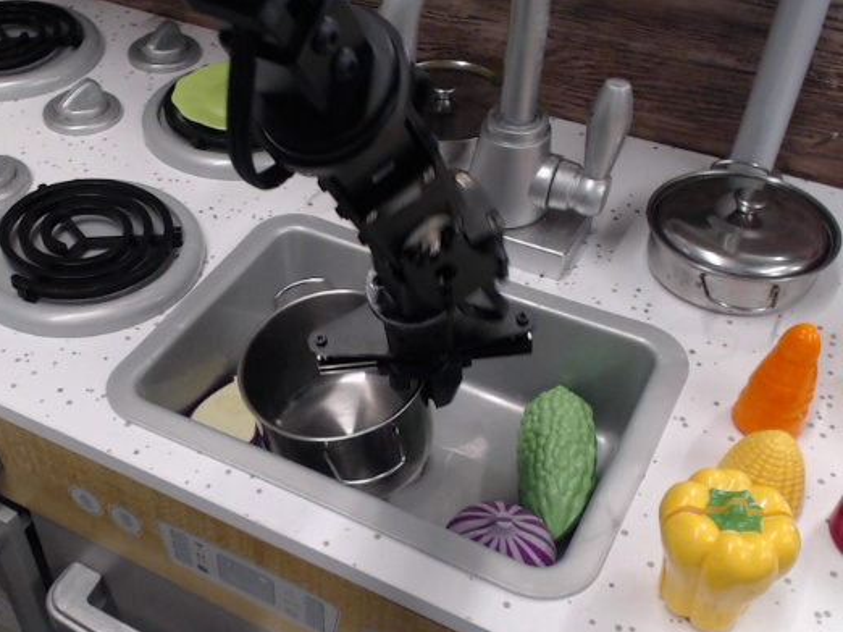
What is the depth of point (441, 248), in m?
0.348
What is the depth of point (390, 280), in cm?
39.8
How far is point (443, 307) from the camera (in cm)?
39.2
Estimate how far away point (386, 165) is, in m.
0.307
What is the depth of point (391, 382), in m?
0.479
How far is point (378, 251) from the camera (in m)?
0.339
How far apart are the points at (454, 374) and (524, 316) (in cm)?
4.7
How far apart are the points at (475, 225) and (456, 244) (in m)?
0.031
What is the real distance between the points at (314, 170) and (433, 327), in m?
0.163
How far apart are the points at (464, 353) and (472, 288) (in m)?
0.074
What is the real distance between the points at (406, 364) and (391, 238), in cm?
13.9
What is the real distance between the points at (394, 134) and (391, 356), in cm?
19.8
